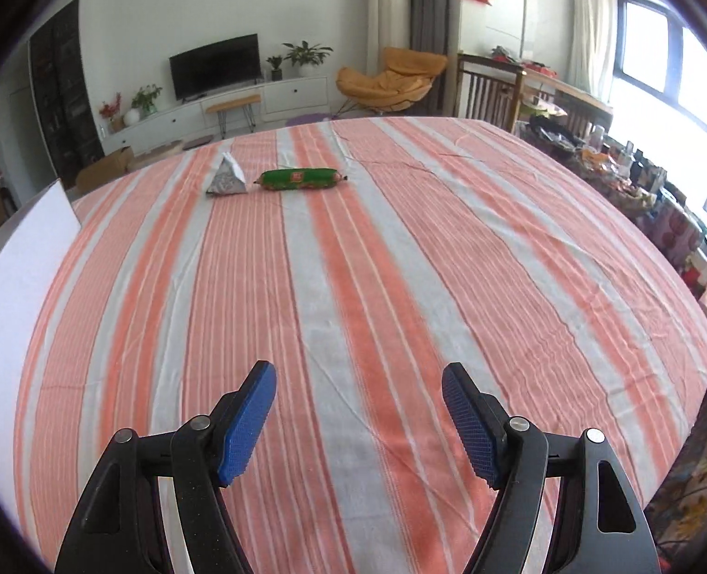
[INFO] depth at the striped tablecloth at (360, 285) (centimeters): 21.1
[INFO] camera-to-pixel (466, 521) distance (centimeters): 10.0
[INFO] line length the silver pyramid-shaped pack at (226, 177) to the green sausage stick at (302, 179) (centimeters): 9.6
[INFO] range to the silver pyramid-shaped pack at (226, 177) (centimeters): 30.1
[INFO] depth of the green sausage stick at (302, 179) (centimeters): 30.1
[INFO] pixel (439, 59) distance to camera (centimeters): 166.2
